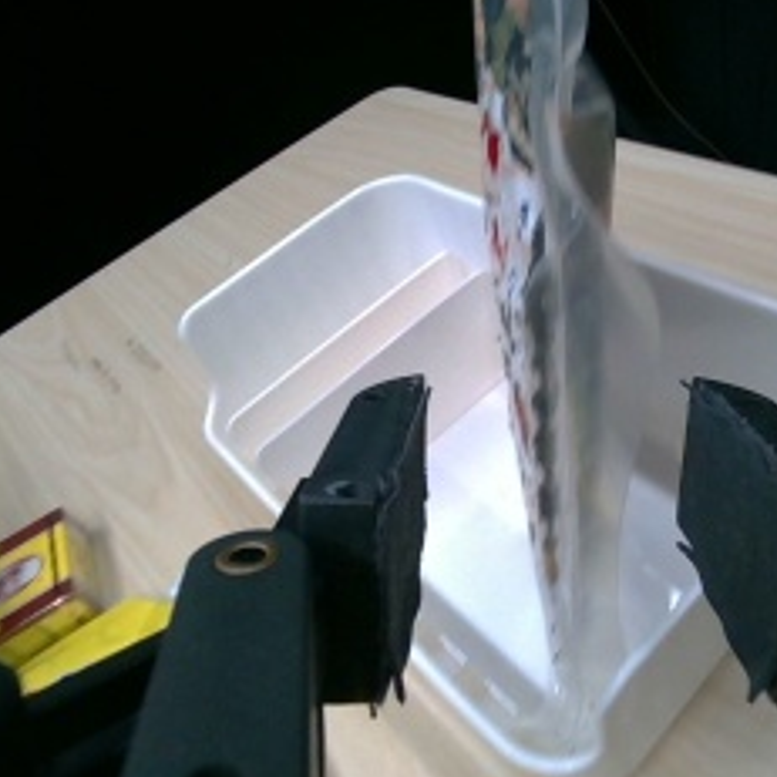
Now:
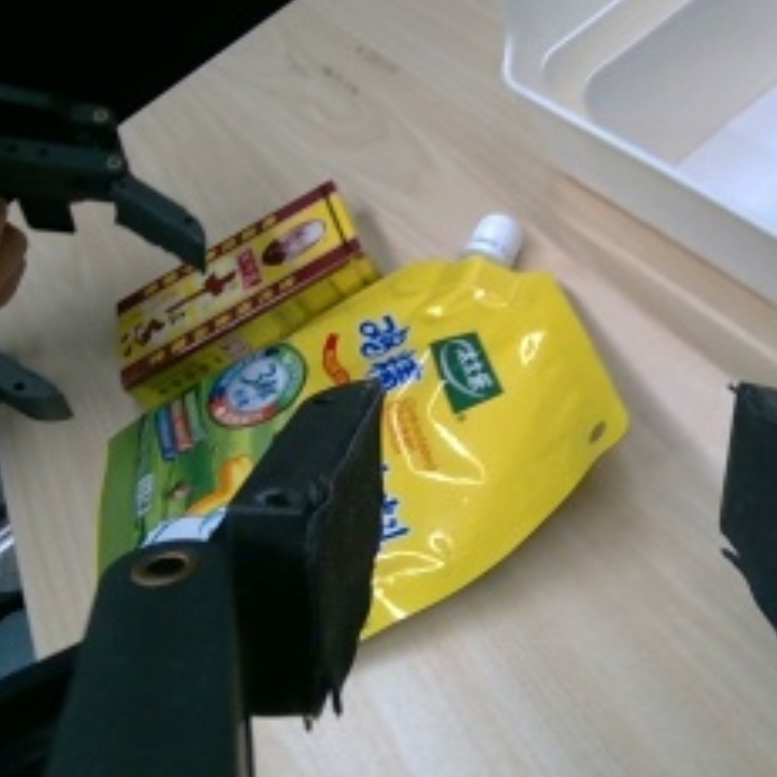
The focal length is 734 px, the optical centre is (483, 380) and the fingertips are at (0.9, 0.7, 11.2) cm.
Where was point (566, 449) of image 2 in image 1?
out of view
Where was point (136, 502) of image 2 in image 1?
out of view
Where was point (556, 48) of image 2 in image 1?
[239, 414]
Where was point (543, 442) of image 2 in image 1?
out of view
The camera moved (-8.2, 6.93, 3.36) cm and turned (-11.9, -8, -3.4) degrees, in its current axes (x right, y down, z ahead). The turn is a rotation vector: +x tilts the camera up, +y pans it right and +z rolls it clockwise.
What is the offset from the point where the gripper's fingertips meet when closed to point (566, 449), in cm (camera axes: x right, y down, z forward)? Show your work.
In image 1: out of view, so can't triangulate
Depth by eye ≈ 21.7 cm
Right of the camera = (x - centre x) * depth / focal length = (566 - 483) * 21.7 / 734 = 2.5 cm
Down from the camera = (y - centre y) * depth / focal length = (449 - 380) * 21.7 / 734 = 2.0 cm
From the fingertips = (right, down, depth) - fingertips = (2.5, 2.0, 21.7) - (0.9, 0.7, 11.2) = (1.6, 1.3, 10.5) cm
Between the fingers? no
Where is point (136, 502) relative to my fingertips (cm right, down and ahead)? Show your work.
In image 1: out of view, so can't triangulate
Depth by eye ≈ 27.7 cm
Right of the camera = (x - centre x) * depth / focal length = (136 - 483) * 27.7 / 734 = -13.1 cm
Down from the camera = (y - centre y) * depth / focal length = (502 - 380) * 27.7 / 734 = 4.6 cm
From the fingertips = (right, down, depth) - fingertips = (-13.1, 4.6, 27.7) - (0.9, 0.7, 11.2) = (-14.0, 3.9, 16.5) cm
Between the fingers? no
